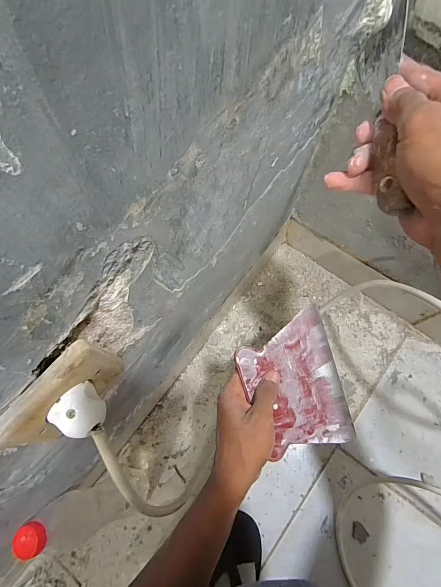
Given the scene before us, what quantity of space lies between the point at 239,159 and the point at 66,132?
0.156 metres

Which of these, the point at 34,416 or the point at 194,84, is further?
the point at 34,416

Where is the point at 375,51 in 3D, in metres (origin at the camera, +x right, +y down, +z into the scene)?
(0.128, -0.199, 0.281)

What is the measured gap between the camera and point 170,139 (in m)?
0.171

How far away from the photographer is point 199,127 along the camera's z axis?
0.186 metres

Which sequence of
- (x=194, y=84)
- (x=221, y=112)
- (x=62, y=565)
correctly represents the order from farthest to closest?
(x=62, y=565) > (x=221, y=112) > (x=194, y=84)

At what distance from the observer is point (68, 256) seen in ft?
0.521

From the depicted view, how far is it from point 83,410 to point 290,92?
275 mm

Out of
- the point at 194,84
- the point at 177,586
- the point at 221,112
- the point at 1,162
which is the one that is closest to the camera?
the point at 1,162

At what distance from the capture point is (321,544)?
0.474 meters

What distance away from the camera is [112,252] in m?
0.187

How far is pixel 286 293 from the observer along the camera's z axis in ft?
2.058

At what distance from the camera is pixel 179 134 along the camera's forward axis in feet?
0.570

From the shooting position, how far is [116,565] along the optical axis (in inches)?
18.55

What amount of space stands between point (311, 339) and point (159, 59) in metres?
0.331

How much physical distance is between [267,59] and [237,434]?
310 mm

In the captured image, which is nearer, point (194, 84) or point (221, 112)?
point (194, 84)

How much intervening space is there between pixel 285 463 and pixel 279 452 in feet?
0.586

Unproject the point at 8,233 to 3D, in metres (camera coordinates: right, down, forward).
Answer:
(-0.080, -0.022, 0.123)

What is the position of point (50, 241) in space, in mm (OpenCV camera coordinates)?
(-74, -22, 143)

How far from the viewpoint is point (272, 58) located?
0.206 meters

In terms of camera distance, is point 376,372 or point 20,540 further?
point 376,372

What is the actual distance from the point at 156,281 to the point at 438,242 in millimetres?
197
